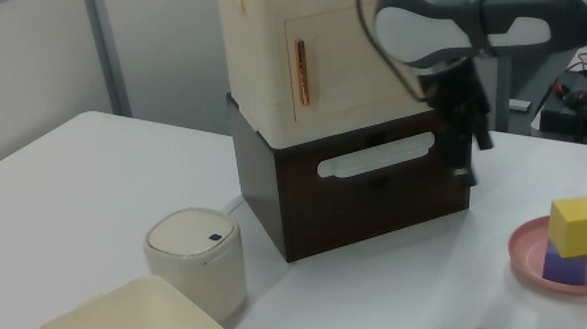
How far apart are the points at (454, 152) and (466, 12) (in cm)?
29.3
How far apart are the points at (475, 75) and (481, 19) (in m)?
0.246
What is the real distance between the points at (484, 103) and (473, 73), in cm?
10.5
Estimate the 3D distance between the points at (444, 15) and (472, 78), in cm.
22.3
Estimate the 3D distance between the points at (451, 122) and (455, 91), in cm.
3.9
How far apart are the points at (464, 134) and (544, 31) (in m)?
0.318
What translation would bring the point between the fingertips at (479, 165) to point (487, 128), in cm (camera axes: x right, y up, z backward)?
1.3, 5.2, -1.1
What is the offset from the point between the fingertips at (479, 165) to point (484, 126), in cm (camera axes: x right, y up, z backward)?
1.0, 5.6, -1.1
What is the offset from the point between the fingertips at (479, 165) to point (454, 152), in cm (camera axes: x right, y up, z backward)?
-4.4, 1.4, 5.4
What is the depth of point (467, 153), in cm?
105.1
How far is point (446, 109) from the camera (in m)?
1.040
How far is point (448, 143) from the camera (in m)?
1.032
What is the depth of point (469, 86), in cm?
102.7
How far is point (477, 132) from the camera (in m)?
1.139
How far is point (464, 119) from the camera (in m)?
1.056
